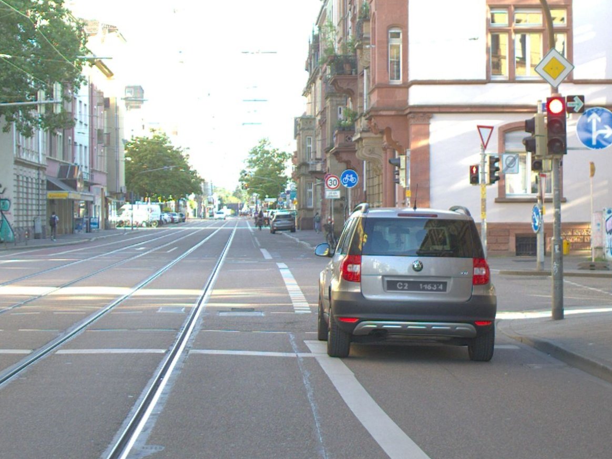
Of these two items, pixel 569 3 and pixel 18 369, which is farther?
pixel 569 3

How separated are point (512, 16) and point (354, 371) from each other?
41791 millimetres

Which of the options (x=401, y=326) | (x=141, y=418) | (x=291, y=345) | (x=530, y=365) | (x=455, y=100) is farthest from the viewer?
(x=455, y=100)

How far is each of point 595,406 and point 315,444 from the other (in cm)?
428

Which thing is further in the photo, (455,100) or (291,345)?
(455,100)

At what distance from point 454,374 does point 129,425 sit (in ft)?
20.9

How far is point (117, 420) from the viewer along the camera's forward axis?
12.9 metres

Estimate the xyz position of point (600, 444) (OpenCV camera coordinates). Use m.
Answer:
(2.03, 1.47, 12.42)

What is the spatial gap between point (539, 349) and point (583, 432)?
28.6ft

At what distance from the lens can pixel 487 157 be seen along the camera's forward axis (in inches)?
2293

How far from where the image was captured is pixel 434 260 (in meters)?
18.8

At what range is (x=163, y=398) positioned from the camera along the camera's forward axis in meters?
14.3

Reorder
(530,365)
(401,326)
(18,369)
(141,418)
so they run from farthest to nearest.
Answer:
1. (530,365)
2. (401,326)
3. (18,369)
4. (141,418)

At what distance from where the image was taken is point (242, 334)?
23.3 metres

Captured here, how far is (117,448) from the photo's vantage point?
37.6 feet

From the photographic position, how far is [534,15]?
58.3 m

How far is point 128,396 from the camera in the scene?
14.5 metres

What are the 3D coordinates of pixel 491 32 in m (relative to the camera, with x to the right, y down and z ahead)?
(5.97, -6.30, 58.18)

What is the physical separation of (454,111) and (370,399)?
1721 inches

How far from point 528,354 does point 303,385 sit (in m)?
5.96

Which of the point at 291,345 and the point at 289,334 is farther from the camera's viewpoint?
the point at 289,334

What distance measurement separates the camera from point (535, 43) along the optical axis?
58.5 metres

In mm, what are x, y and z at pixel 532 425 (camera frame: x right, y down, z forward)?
(1699, 1455, 13497)
